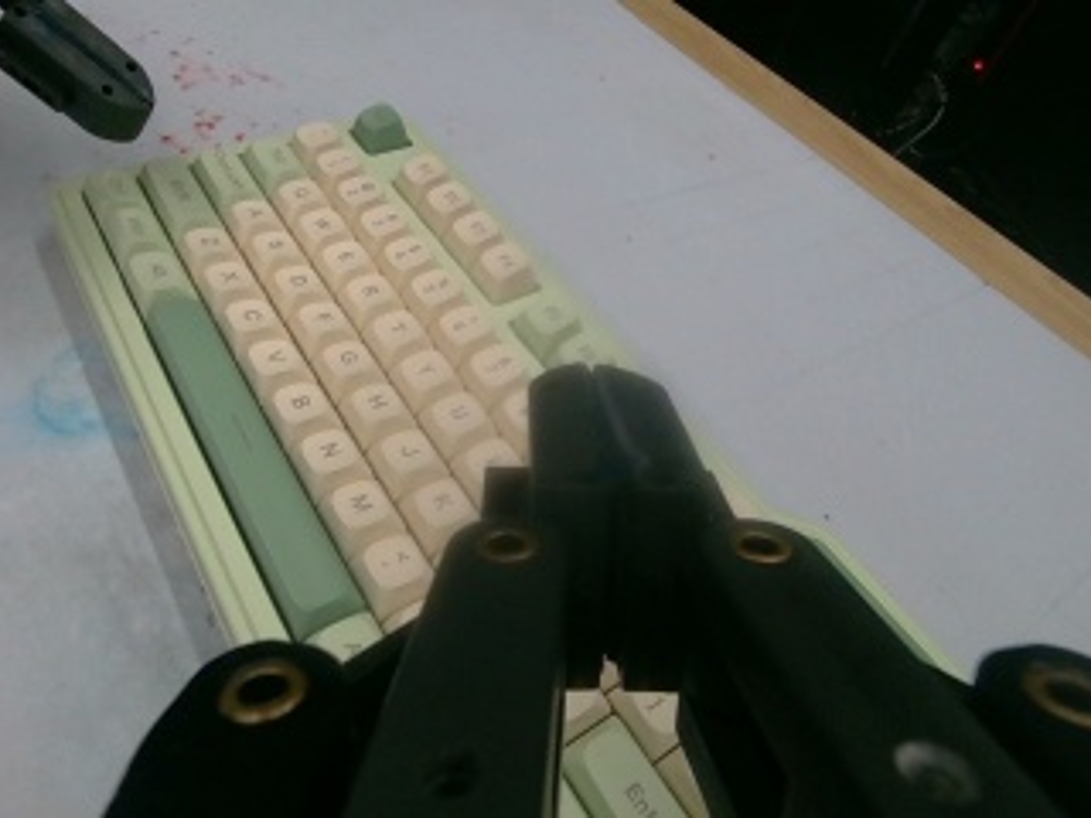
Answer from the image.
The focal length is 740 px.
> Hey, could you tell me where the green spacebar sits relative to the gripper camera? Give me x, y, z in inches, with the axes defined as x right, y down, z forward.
(-2.1, 1.5, 7.1)
